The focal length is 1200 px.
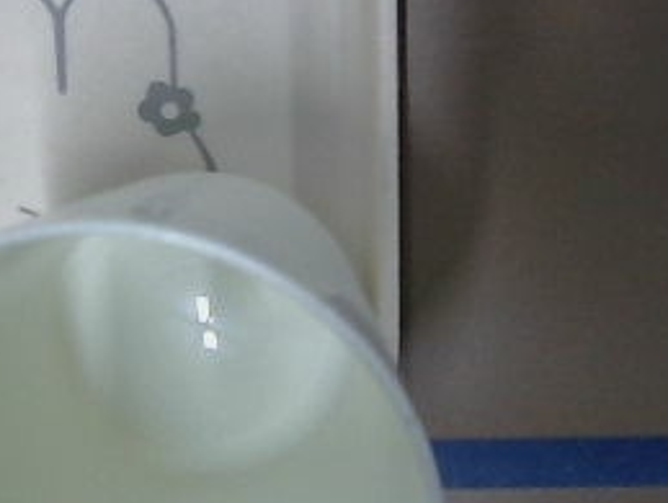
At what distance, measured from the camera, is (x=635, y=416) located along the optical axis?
22.6cm

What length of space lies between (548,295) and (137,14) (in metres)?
0.090

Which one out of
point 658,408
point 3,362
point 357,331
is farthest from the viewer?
point 658,408

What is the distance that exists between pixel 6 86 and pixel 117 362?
54mm

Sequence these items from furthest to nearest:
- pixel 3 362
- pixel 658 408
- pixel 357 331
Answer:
1. pixel 658 408
2. pixel 3 362
3. pixel 357 331

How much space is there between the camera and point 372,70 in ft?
0.679

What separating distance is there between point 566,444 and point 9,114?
0.389 ft

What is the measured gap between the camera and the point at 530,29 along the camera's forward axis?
0.208 m

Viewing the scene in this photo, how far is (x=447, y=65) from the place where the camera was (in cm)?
21.0

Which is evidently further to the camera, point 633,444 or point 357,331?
point 633,444

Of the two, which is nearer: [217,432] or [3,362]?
[3,362]

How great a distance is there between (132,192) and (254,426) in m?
0.051

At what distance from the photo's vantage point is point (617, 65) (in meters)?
0.209

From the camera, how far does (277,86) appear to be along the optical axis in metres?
0.210

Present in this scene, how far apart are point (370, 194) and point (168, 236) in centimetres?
8.0

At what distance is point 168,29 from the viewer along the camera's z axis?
0.208 metres

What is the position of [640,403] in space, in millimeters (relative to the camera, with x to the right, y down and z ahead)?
(57, 28, 225)

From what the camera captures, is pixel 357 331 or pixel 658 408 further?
pixel 658 408

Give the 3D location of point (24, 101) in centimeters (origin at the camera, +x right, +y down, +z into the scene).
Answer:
(-5.5, -2.7, 21.2)

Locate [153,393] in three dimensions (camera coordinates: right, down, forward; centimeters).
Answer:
(-3.3, 2.6, 22.6)

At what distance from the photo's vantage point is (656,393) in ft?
0.738

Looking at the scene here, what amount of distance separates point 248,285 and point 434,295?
34mm

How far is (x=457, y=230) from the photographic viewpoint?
8.58 inches
